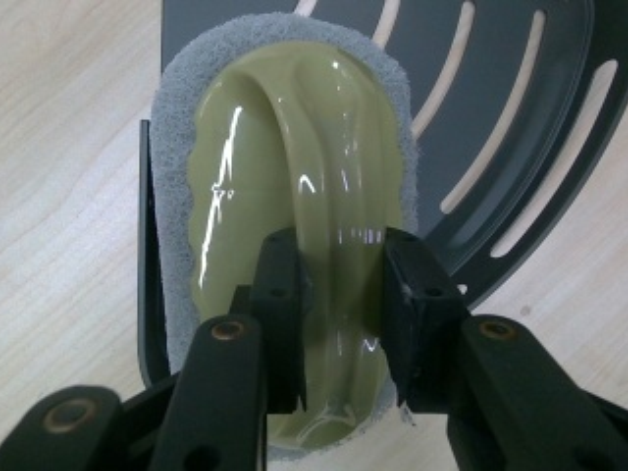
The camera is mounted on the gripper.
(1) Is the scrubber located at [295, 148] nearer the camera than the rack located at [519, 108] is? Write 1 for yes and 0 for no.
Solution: 1
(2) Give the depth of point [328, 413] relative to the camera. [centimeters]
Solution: approx. 10.1 centimetres
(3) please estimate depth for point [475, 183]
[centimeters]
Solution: approx. 23.3 centimetres
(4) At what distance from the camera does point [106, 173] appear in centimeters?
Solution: approx. 19.8 centimetres
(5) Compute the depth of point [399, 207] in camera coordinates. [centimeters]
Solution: approx. 11.5 centimetres
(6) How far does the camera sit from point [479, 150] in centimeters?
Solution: approx. 23.1 centimetres
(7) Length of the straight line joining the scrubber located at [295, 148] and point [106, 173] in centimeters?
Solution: approx. 14.4 centimetres
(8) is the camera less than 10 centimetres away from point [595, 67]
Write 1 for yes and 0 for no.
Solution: 0
